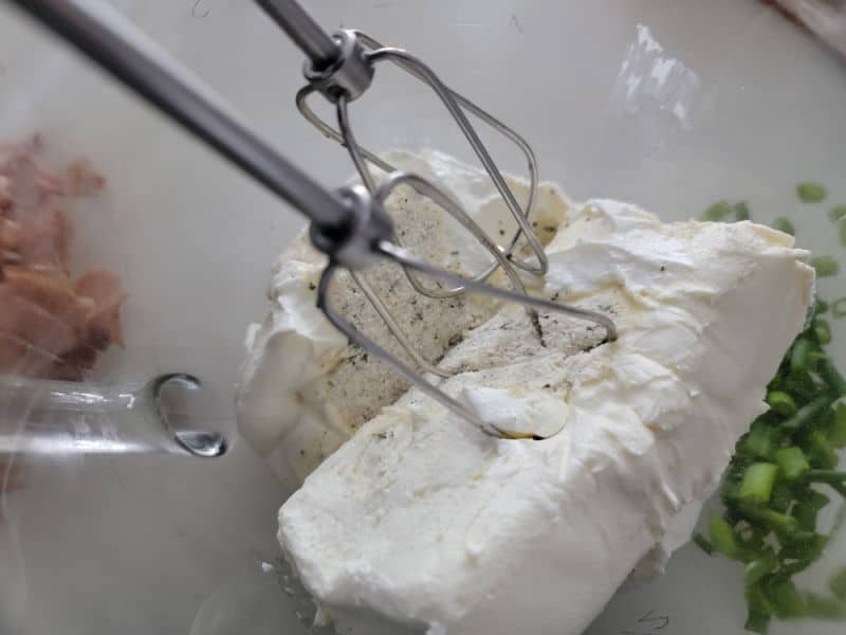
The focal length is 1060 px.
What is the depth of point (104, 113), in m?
0.284
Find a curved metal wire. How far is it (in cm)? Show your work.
Pixel: (467, 132)
Edges: (355, 33), (546, 257)
Span in pixels = √((546 - 355)² + (257 - 33)²) = 294 px
Actual span ≈ 5.6 cm
Distance = focal length · actual span / span in pixels = 1060 · 5.6 / 294 = 20.2 cm
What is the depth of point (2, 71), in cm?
27.9
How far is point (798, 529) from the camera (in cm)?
22.5
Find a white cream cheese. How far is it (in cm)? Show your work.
Pixel: (323, 361)
Edges: (250, 443), (510, 180)
Span in pixels = √((510 - 250)² + (443 - 180)²) = 370 px
Actual span ≈ 8.0 cm
Distance = focal length · actual span / span in pixels = 1060 · 8.0 / 370 = 22.9 cm
